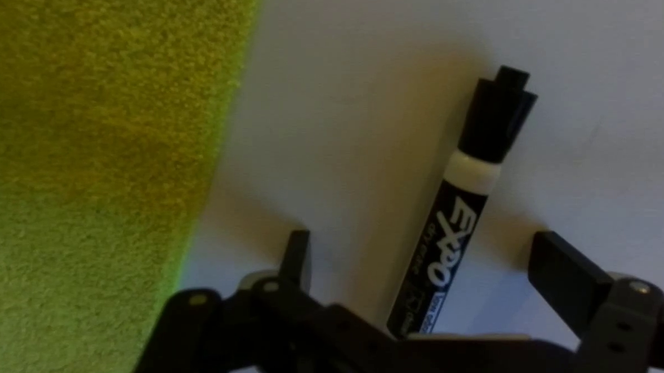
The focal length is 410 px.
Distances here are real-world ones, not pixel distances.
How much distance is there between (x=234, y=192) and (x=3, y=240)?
0.09 m

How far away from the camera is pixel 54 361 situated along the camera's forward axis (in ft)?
0.59

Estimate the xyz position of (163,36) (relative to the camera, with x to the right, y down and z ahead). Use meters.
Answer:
(-0.052, -0.047, 0.129)

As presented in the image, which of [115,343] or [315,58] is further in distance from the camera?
[115,343]

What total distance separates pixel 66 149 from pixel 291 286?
0.307 ft

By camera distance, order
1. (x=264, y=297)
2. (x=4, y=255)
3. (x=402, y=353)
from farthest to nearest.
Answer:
(x=4, y=255) → (x=264, y=297) → (x=402, y=353)

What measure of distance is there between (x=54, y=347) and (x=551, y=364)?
0.19 metres

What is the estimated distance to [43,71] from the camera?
0.436 feet

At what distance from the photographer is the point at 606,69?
131mm

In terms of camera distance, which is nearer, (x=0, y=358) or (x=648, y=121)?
(x=648, y=121)

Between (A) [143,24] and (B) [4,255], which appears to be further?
(B) [4,255]

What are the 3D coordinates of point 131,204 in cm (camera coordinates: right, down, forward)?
(-7.3, 0.6, 15.0)

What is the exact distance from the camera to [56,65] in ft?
0.43

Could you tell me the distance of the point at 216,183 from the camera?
14.9 centimetres

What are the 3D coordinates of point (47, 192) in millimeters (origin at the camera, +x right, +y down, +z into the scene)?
(-101, 2, 149)

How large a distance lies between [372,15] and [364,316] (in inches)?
4.58

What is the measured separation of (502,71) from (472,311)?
0.323 ft

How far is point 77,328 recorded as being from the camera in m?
0.17

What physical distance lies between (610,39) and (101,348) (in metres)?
0.22

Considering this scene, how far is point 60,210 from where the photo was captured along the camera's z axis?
0.15 metres

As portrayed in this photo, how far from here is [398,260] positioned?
6.32 inches

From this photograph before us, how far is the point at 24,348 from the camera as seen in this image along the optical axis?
17.7cm

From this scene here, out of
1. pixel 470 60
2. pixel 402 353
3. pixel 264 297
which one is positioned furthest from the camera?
pixel 470 60
